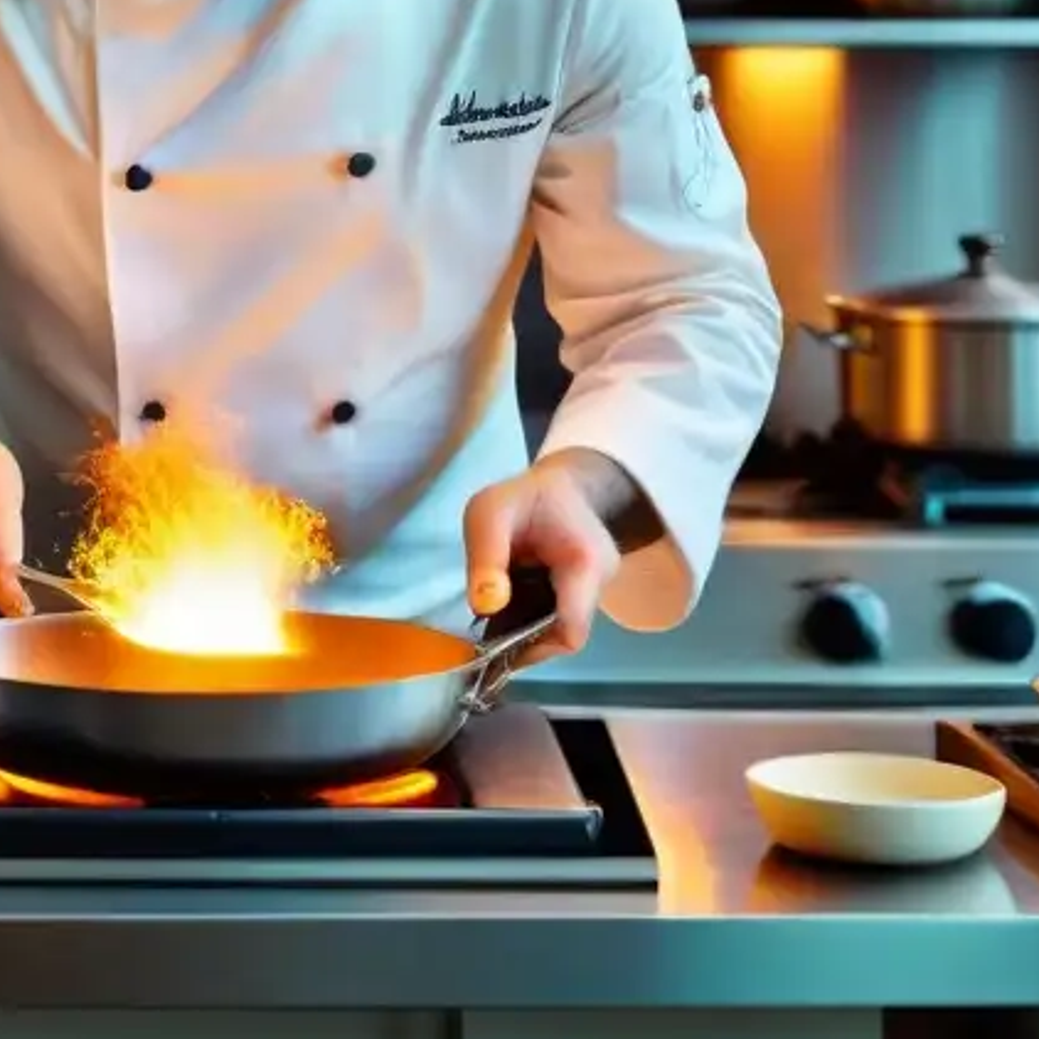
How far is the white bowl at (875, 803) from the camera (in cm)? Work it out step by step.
Edge pixels: (747, 793), (1004, 811)
True size ≈ 16.0 cm
Size in the image = √((1004 - 747)² + (811 - 793)²) = 258 px
Focal length ≈ 2490 px
Distance from the camera = focal length × true size / size in the image = 2490 × 16.0 / 258 = 154.4 cm
